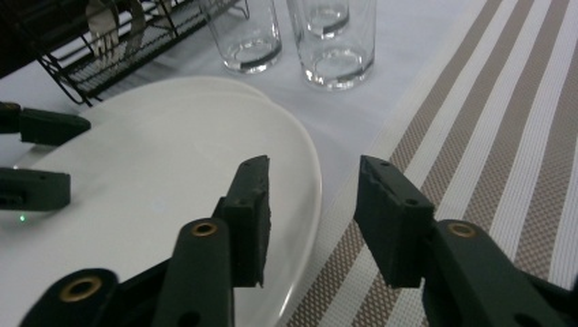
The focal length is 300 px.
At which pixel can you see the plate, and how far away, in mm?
[169, 157], 211 mm

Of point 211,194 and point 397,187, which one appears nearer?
point 397,187

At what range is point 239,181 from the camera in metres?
0.09

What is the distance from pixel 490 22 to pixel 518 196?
0.570 feet

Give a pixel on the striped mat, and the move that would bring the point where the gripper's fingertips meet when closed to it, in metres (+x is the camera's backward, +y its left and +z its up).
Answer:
(491, 136), offset (-0.056, -0.108, 0.021)

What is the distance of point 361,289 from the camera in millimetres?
131

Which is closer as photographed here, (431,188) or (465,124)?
(431,188)

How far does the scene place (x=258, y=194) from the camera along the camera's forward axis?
7.8cm

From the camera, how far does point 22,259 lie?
0.17 meters

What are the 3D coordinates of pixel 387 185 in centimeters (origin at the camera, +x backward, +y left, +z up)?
(-8.0, -2.7, -0.6)

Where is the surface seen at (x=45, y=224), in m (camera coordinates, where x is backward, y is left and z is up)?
(-0.184, 0.152, -0.039)

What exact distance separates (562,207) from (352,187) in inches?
3.76

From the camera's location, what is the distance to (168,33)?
27.0cm

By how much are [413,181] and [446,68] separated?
10.8 cm

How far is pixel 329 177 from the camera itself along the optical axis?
175 millimetres

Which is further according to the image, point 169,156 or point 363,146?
point 169,156

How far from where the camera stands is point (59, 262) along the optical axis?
0.544 feet

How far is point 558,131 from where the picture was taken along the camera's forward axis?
16.2 centimetres

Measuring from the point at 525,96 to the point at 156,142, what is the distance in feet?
0.83
